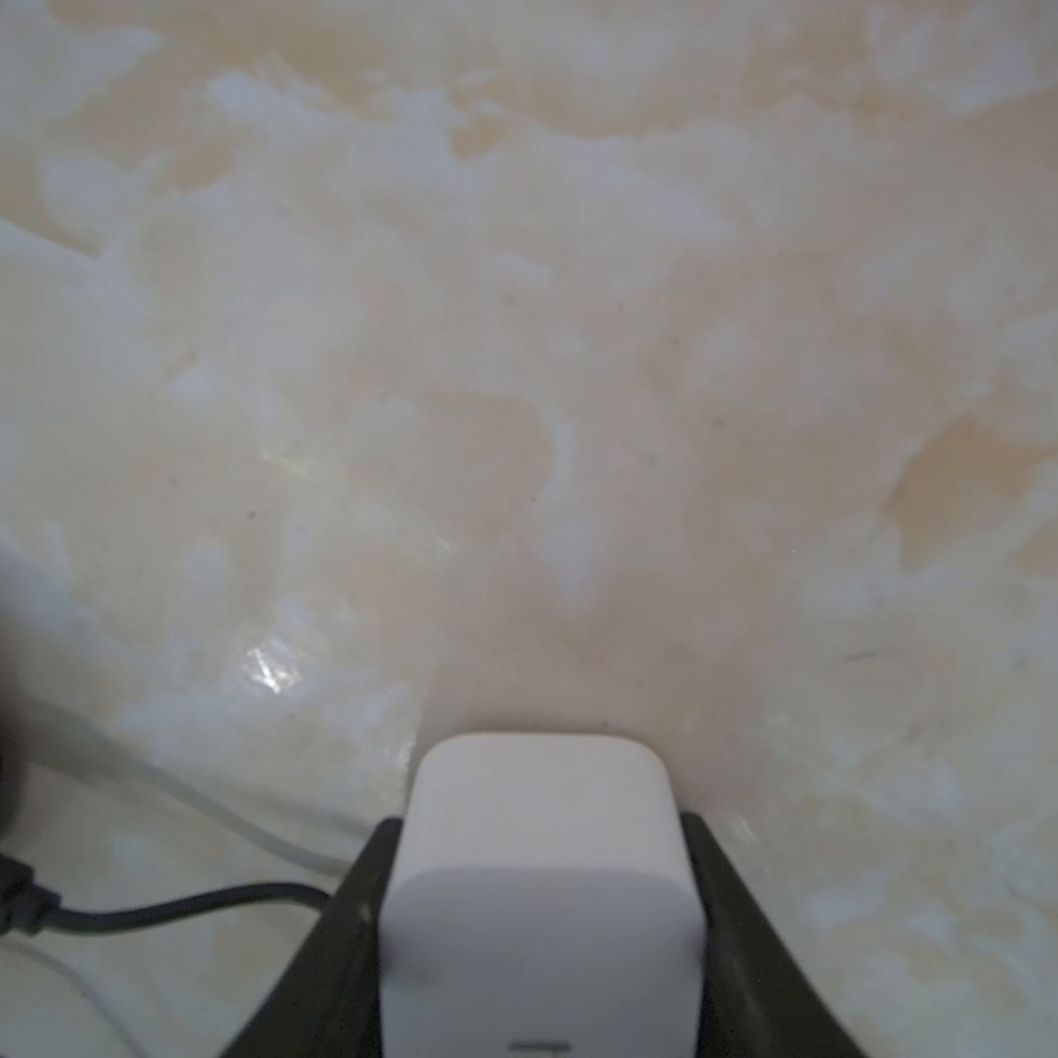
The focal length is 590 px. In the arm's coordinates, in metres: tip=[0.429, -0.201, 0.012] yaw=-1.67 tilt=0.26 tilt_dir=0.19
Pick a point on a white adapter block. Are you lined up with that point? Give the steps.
White adapter block: at (538, 880)
Where the gripper would land: (543, 851)
Gap right in the image ≈ 0.001 m
Gap up in the image ≈ 0.017 m (as if seen from straight overhead; perspective puts the point's pixel below the landing spot)
Image right, in the arm's axes = (cos(yaw), sin(yaw)) = (cos(-1.67), sin(-1.67)) = (-0.099, -0.995)
Image up, in the arm's axes = (-sin(yaw), cos(yaw)) = (0.995, -0.099)
Move = gap right × image right + gap up × image up = 0.001 × (-0.099, -0.995) + 0.017 × (0.995, -0.099) = (0.017, -0.003) m
Target = tip + move = (0.429, -0.201) + (0.017, -0.003) = (0.446, -0.204) m
Distance to move = √(0.017² + (-0.003)²) = 0.017 m
Lined up (within 0.02 m)? 0.017 < 0.02, so yes
